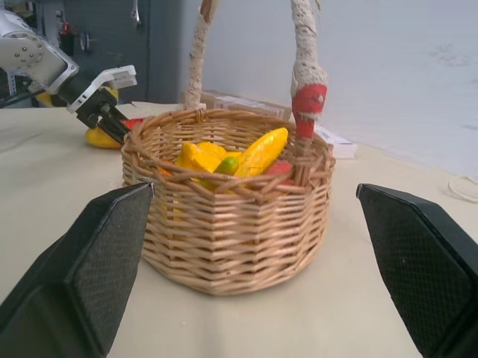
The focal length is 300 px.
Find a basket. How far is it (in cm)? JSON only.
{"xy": [241, 238], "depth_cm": 20.5}
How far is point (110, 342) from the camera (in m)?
0.066
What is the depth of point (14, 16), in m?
0.372
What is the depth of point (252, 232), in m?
0.202
